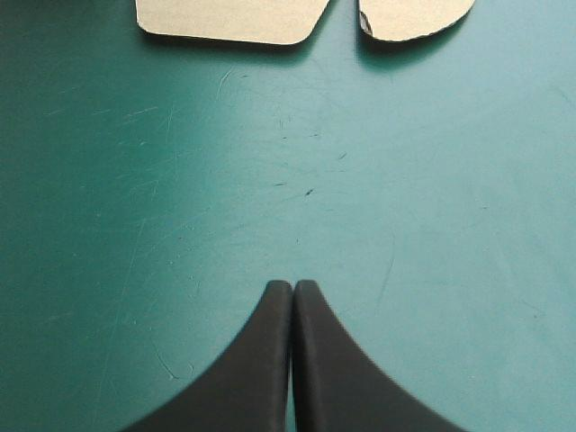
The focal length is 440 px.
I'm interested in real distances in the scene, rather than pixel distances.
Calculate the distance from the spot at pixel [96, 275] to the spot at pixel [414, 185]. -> 19 centimeters
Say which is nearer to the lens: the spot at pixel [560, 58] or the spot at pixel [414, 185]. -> the spot at pixel [414, 185]
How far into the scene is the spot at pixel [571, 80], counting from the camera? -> 31 centimeters
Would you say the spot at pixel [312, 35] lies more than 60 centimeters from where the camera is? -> no
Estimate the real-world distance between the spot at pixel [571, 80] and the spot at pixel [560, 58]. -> 2 centimeters
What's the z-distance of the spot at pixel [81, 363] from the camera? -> 22 centimeters
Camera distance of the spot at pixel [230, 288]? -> 24 centimeters
